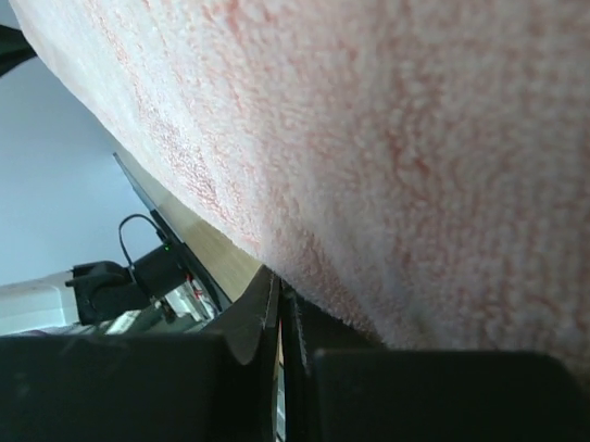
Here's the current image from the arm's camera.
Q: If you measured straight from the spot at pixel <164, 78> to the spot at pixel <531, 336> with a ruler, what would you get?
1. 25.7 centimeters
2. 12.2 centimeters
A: 2
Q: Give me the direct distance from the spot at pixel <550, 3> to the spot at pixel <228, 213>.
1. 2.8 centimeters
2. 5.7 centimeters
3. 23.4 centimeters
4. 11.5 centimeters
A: 4
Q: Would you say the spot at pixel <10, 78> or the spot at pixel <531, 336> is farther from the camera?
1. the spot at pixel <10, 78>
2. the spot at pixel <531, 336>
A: 1
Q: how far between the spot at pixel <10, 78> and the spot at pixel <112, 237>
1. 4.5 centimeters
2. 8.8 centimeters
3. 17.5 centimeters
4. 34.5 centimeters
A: 4
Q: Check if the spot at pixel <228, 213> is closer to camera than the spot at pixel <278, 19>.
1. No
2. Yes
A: 1
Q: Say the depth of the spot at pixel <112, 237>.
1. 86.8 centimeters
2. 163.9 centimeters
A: 1
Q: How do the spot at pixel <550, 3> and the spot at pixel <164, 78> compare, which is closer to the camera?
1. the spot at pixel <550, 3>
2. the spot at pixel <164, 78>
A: 1
